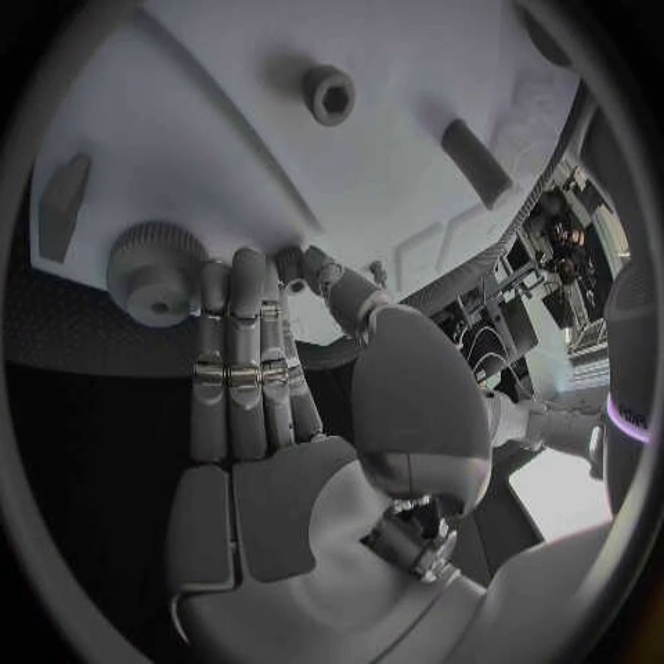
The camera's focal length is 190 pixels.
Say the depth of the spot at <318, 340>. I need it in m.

Close to 0.33 meters.

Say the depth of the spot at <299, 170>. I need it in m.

Close to 0.07 meters.

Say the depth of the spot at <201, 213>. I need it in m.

Close to 0.07 meters.

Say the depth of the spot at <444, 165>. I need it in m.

Close to 0.09 meters.

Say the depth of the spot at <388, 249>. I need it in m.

Close to 0.16 meters.

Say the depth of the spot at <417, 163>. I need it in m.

Close to 0.08 meters.

